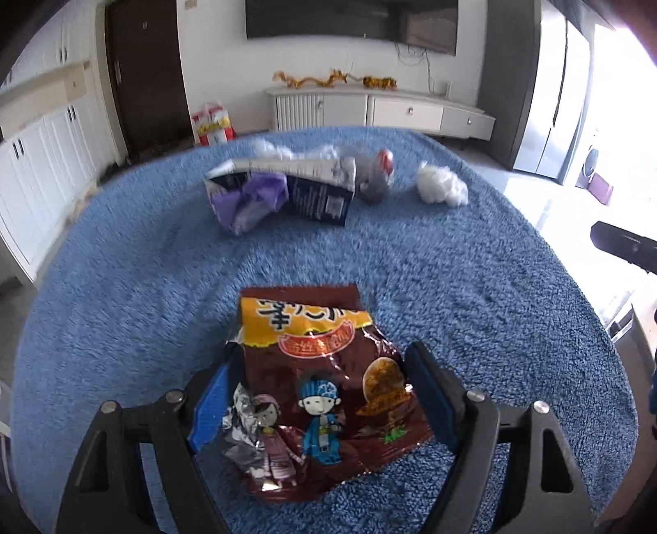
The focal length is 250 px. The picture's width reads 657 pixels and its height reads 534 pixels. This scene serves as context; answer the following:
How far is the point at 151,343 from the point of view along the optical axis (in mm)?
133

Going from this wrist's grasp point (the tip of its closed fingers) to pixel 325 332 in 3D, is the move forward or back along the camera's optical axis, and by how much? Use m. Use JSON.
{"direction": "back", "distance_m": 0.021}

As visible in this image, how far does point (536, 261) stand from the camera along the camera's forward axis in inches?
7.04

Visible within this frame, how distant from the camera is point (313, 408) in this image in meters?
0.09

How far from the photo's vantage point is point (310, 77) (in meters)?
1.31

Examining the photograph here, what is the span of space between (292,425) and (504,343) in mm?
140

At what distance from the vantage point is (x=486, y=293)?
0.16 m

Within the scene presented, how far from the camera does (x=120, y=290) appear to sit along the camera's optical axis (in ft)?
0.53

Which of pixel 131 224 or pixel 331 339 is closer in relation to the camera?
pixel 331 339

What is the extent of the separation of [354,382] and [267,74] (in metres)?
1.85

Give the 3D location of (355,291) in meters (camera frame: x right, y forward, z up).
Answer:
(0.017, 0.139, -0.008)

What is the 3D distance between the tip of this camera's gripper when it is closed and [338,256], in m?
0.07

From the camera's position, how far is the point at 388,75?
1.37 meters

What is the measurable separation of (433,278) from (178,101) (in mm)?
2562

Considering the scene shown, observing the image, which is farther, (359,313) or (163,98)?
(163,98)

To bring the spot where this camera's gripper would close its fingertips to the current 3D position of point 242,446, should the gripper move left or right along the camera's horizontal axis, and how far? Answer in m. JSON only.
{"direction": "left", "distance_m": 0.034}

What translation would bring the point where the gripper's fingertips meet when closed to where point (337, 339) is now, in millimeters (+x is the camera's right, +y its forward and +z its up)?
(6, -23, 8)

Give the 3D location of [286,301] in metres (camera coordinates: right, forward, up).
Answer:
(-0.019, 0.123, -0.012)

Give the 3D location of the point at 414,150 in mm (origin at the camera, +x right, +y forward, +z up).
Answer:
(132, 320, 184)

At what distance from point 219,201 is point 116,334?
0.433 feet

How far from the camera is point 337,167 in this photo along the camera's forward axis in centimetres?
19.9

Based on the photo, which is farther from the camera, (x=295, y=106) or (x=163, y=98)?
(x=163, y=98)

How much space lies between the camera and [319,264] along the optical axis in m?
0.18

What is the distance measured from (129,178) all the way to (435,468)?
1.654 feet

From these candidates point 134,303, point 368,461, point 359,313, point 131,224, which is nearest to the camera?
point 368,461

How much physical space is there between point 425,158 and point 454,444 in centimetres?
34.3

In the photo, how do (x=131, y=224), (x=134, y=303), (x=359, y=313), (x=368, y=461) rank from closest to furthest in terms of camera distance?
(x=368, y=461)
(x=359, y=313)
(x=134, y=303)
(x=131, y=224)
